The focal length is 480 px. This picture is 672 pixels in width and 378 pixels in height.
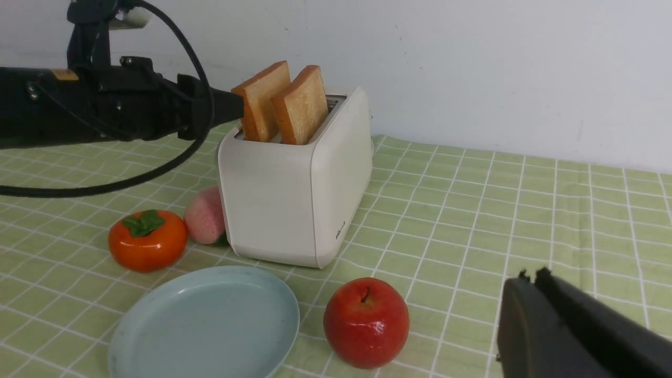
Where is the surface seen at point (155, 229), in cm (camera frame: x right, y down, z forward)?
(-22.7, 3.8, 57.0)

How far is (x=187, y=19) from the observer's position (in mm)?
902

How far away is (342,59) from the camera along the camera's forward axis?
82.2 centimetres

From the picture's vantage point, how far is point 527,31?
687 mm

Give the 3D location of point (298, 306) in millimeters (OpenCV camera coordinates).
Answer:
(-49, 114, 497)

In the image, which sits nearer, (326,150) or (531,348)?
(531,348)

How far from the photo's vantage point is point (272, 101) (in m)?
0.49

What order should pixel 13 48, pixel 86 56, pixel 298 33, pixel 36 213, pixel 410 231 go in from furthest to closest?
pixel 13 48, pixel 298 33, pixel 36 213, pixel 410 231, pixel 86 56

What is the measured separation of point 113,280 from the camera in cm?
58.0

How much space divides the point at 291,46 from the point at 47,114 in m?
0.56

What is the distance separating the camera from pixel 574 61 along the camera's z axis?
2.247 feet

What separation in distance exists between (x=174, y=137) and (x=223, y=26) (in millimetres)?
228

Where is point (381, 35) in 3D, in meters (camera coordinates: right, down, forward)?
(0.057, -0.263, 0.772)

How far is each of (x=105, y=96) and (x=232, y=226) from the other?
0.22 meters

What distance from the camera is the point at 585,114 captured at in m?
0.72

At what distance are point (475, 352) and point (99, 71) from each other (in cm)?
41.2

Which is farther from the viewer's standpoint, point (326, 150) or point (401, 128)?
point (401, 128)

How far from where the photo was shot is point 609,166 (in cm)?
74.4

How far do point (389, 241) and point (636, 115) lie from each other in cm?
41.0

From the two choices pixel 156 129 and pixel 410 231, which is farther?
pixel 410 231

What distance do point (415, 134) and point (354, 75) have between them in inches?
5.83

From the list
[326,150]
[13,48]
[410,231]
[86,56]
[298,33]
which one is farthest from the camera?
[13,48]

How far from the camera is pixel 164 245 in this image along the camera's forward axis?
1.851ft
